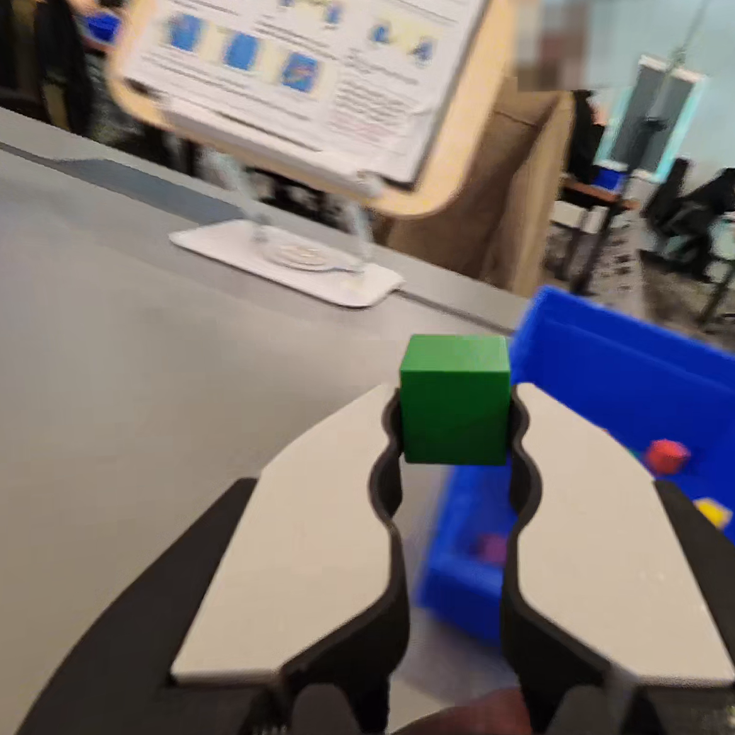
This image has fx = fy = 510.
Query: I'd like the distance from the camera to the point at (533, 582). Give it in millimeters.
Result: About 67 millimeters from the camera.
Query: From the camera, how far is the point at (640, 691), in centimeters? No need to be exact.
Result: That's 5 centimeters.
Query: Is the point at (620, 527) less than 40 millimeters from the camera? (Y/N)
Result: N
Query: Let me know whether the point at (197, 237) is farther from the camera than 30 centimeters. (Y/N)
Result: Y
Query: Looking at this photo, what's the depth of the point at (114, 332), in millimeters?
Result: The depth is 415 millimeters.
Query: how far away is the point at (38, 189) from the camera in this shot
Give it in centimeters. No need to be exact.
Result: I'd estimate 66 centimeters.
